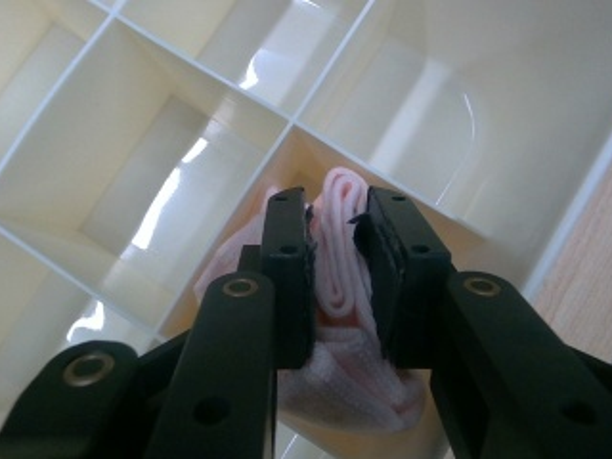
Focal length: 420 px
closer: the folded pink cloth near (341, 251) or pixel (182, 134): the folded pink cloth near (341, 251)
the folded pink cloth near (341, 251) to pixel (115, 171) straight line: 10 centimeters
depth gap pixel (115, 171) vs pixel (513, 308): 9 centimeters
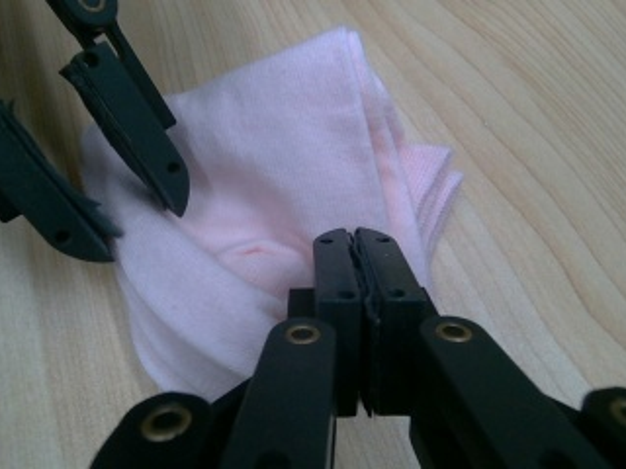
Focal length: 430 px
closer: the cloth near (292, 167) or pixel (542, 34): the cloth near (292, 167)
pixel (73, 249) to the cloth near (292, 167) straight line: 5 centimeters
depth gap pixel (452, 110) vs pixel (357, 374): 9 centimeters
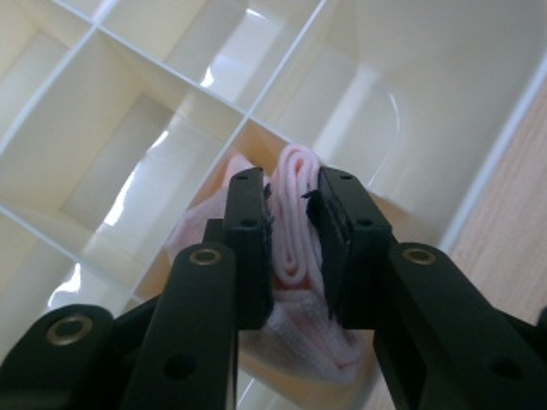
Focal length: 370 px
closer: the tray near (491, 163) or pixel (421, 289): pixel (421, 289)
the folded pink cloth near (296, 248) to the tray near (491, 163) straight line: 5 centimeters
depth gap pixel (57, 52) vs pixel (414, 221): 5 centimeters
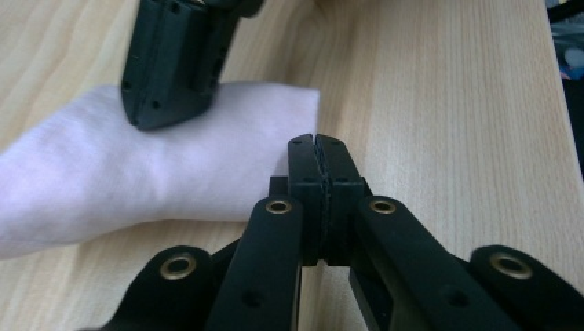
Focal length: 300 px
pixel (170, 145) to pixel (17, 218) straight line: 4 centimeters
